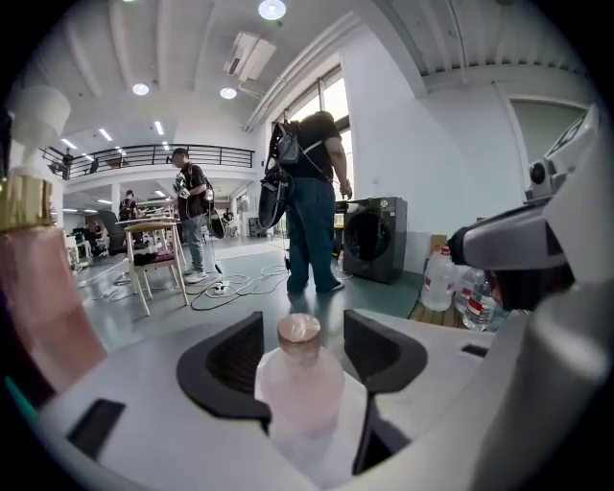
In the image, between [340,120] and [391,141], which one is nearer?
[391,141]

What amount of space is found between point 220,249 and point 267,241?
150.6cm

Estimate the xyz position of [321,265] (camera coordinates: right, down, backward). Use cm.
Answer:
(13.2, 17.6, -117.9)

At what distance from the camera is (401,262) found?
60.04 inches

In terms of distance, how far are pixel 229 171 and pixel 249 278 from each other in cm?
564.5

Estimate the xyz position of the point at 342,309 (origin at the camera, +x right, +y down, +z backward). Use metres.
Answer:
(0.281, 0.496, -1.021)

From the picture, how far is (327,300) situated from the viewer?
3.785 feet

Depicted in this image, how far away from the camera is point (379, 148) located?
6.036ft

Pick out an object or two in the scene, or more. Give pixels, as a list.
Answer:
- pump bottle [38, 287]

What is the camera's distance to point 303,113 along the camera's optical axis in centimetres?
366.4

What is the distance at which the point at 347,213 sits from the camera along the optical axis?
1.557 metres

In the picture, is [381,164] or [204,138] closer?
[381,164]

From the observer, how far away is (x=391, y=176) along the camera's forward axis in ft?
5.899

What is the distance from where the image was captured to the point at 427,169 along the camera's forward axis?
1415mm

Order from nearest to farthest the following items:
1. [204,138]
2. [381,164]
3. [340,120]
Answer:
[381,164] → [340,120] → [204,138]

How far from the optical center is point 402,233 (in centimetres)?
141.4

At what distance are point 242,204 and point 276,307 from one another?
268.43 inches

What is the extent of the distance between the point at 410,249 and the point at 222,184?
7399mm
